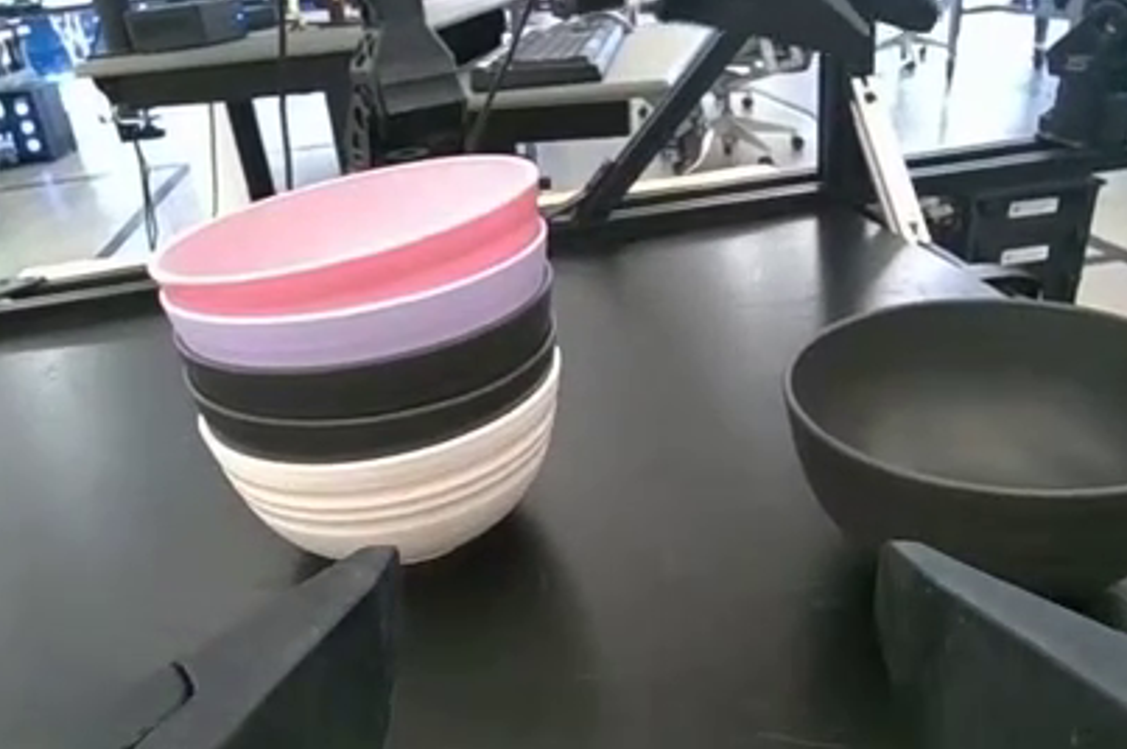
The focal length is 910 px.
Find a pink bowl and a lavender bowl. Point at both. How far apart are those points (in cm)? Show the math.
Pink bowl: pixel (367, 261), depth ~ 27.9 cm
Lavender bowl: pixel (373, 331), depth ~ 28.8 cm
Difference across the image ~ 2.1 cm
Depth difference = 28.8 - 27.9 = 0.9 cm
Total distance = sqrt(difference across the image**2 + depth difference**2) = sqrt(2.1**2 + 0.9**2) = 2.3 cm
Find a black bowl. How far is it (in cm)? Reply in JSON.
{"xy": [1024, 428], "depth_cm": 37.0}
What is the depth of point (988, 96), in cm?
398.9
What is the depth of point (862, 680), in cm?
29.9
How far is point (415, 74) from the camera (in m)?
0.665
